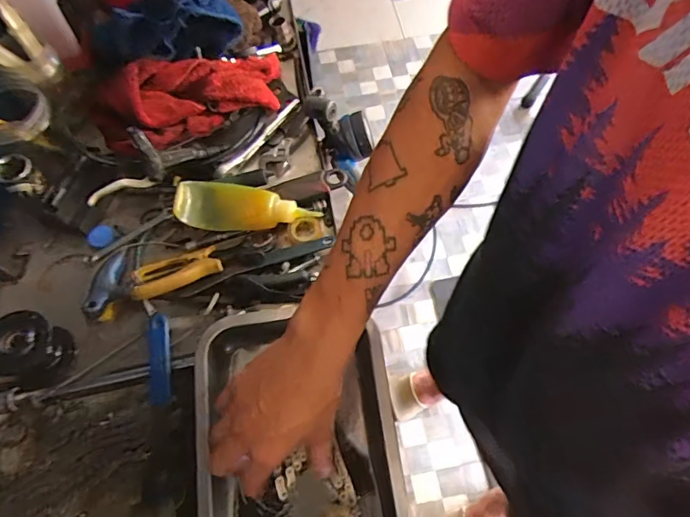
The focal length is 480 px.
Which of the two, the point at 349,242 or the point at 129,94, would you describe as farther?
the point at 129,94

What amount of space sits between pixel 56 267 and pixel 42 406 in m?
0.17

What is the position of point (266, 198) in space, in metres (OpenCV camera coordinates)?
(-0.094, -0.072, 0.571)

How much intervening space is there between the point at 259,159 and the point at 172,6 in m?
0.21

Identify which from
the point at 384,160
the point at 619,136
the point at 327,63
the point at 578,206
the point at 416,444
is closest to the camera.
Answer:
the point at 619,136

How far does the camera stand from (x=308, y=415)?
0.38 metres

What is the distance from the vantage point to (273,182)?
0.61 metres

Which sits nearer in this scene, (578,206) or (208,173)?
(578,206)

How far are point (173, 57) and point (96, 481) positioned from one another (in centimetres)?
50.7

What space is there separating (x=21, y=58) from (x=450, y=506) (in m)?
1.31

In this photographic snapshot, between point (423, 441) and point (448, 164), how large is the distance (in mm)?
1145

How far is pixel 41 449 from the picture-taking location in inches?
19.51

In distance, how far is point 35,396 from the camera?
50.3cm

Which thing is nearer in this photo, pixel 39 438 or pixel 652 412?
pixel 652 412

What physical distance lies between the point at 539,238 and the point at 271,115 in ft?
1.48

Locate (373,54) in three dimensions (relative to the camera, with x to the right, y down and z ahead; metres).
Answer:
(0.120, -0.858, 1.984)

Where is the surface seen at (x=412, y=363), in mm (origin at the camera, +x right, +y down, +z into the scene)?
(205, 321, 1454)

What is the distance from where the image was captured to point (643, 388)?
273 millimetres

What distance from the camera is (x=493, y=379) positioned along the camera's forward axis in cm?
48.4

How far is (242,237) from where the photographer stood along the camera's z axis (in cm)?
58.7

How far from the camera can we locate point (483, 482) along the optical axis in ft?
4.21

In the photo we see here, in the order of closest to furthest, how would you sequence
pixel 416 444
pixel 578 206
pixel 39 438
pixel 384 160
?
pixel 578 206 → pixel 384 160 → pixel 39 438 → pixel 416 444

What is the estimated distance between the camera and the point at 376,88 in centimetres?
188.2
